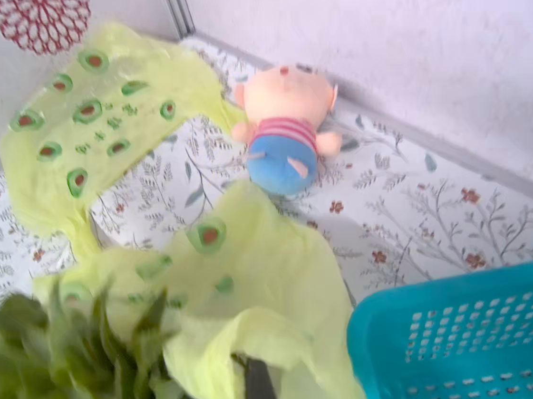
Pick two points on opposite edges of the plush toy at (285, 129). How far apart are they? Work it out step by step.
Real size ≈ 15.1 cm
Opposite edges: (280, 66), (291, 193)
Apparent size = sqrt((291 - 280)^2 + (193 - 66)^2) = 127 px
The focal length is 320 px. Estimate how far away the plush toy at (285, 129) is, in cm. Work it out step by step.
Depth = focal length * real size / apparent size = 320 * 15.1 / 127 = 38.0 cm
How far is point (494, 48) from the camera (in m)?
0.331
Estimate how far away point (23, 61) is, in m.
0.587
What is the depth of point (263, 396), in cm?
7.8
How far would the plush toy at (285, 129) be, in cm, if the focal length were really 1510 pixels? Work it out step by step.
Depth = focal length * real size / apparent size = 1510 * 15.1 / 127 = 179.5 cm
